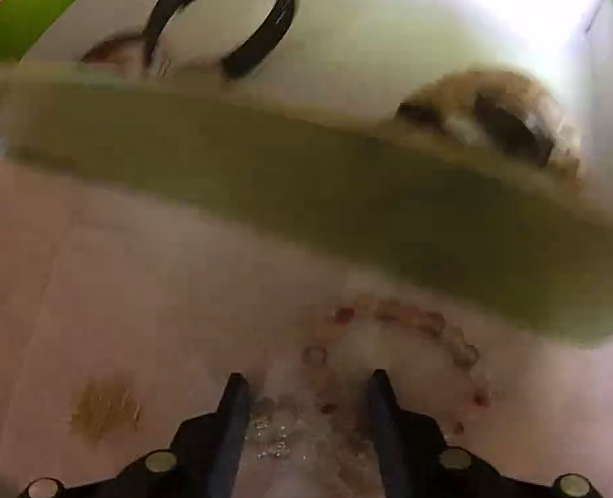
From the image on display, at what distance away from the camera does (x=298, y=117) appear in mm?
74

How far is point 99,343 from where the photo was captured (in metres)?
0.131

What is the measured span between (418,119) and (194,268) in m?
0.092

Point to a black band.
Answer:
(243,8)

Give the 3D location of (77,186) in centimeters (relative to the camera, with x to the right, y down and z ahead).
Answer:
(-10.1, -2.9, 15.9)

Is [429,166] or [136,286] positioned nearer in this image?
[429,166]

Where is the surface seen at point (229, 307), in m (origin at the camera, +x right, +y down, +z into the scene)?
(-0.026, 0.019, 0.134)

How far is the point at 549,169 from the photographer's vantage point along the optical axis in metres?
0.118

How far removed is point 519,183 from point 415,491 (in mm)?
61

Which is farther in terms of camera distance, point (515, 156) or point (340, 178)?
point (515, 156)

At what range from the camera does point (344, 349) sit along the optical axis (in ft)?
0.412

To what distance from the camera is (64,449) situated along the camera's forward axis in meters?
0.116

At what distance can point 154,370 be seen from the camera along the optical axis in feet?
0.415

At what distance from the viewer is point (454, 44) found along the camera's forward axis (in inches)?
6.98

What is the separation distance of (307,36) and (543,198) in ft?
0.519

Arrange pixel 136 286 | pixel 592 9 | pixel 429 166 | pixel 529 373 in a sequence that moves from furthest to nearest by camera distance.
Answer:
pixel 592 9
pixel 136 286
pixel 529 373
pixel 429 166

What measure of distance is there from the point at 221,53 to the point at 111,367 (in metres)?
0.151

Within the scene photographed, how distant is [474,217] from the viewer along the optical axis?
0.080 meters
